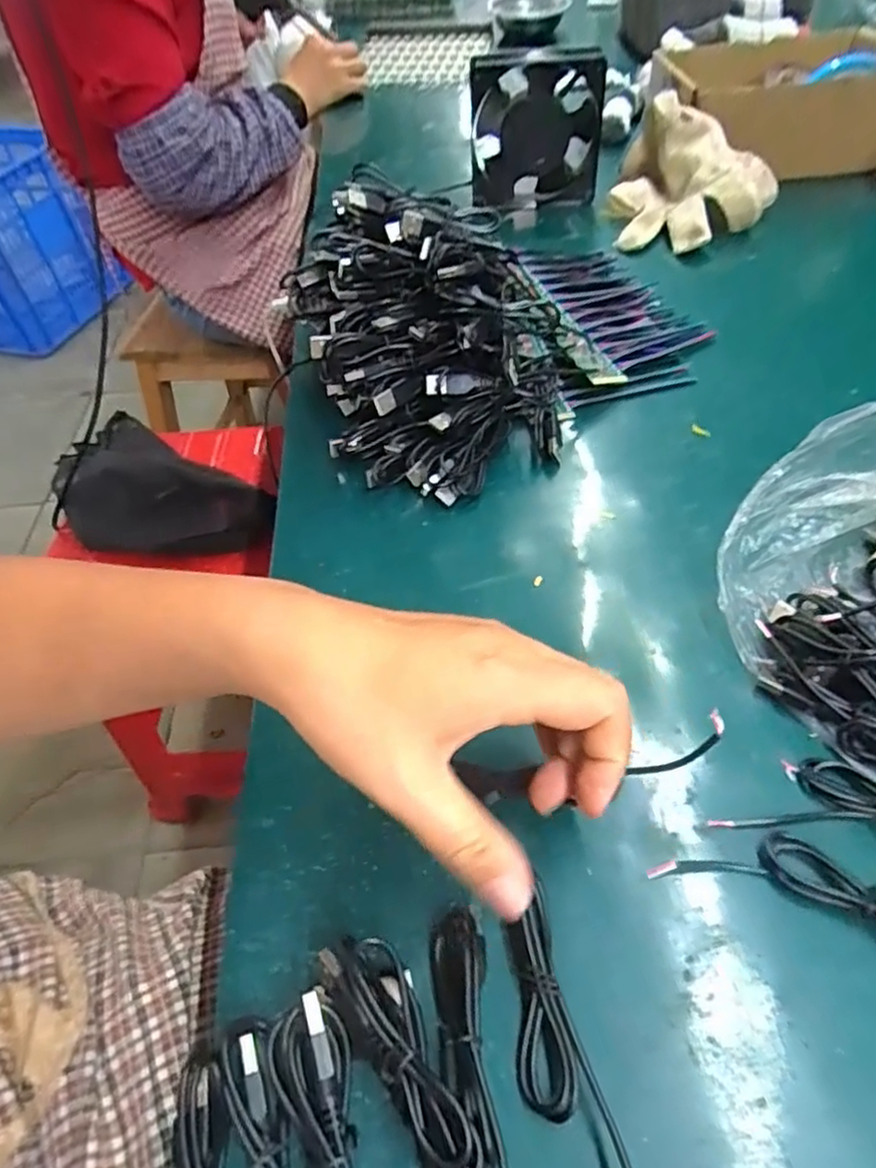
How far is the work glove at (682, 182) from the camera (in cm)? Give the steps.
Edges: (607, 193), (778, 193)
Actual size: about 15.6 cm
Apparent size = 778 - 607 = 171 px
Focal length: about 680 px
Depth = focal length * actual size / apparent size = 680 * 15.6 / 171 = 62.0 cm
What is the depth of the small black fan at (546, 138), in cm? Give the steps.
Edges: (538, 48), (538, 208)
Actual size: about 14.7 cm
Apparent size = 208 - 48 = 160 px
Depth = focal length * actual size / apparent size = 680 * 14.7 / 160 = 62.5 cm
